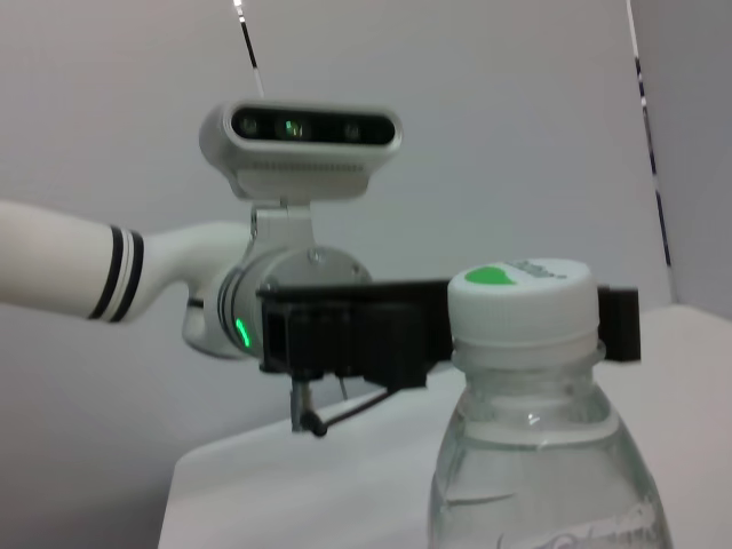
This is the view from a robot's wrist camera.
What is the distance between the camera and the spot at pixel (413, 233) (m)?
0.770 meters
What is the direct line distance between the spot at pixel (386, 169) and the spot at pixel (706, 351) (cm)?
36.9 centimeters
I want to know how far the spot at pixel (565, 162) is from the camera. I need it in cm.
77.6 centimeters
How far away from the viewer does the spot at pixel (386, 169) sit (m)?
0.752 meters
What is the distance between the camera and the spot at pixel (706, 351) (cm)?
67.7 centimeters
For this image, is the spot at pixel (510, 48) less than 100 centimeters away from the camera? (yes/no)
yes
